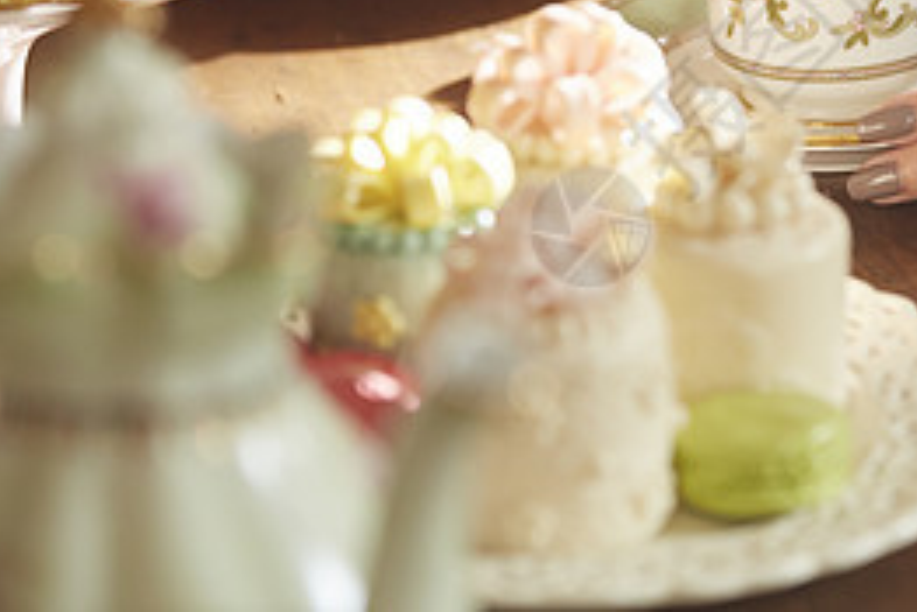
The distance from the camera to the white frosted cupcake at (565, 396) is 70 cm.
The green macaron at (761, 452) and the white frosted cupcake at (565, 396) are 5 cm apart.
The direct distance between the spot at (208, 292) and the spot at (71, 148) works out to 4 cm.
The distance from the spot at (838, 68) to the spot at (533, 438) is 23 cm.
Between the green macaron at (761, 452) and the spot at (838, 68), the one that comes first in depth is the green macaron at (761, 452).
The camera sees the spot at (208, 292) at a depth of 61 cm.
